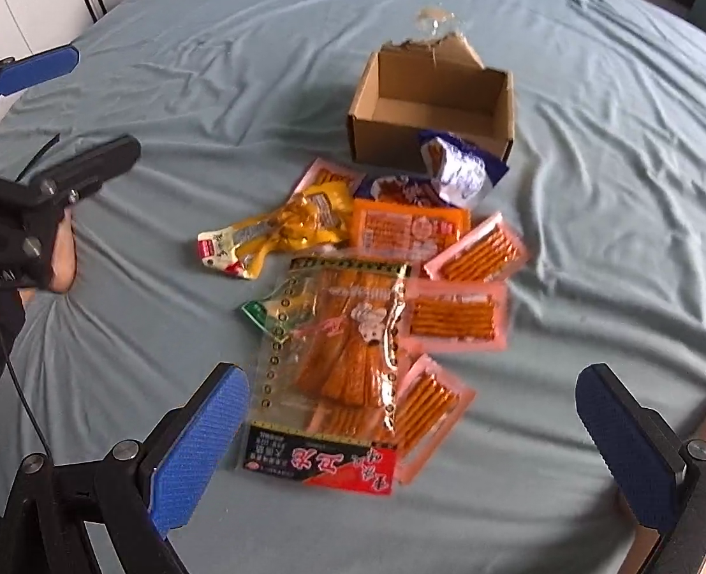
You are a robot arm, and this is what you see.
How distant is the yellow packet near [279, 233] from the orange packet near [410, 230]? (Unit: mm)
135

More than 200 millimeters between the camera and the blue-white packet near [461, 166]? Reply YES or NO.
YES

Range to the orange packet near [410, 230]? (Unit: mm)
401

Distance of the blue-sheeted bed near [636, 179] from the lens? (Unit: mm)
399

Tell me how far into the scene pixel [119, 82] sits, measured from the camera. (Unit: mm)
613

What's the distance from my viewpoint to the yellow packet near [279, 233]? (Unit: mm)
403

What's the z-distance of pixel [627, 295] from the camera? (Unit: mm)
348

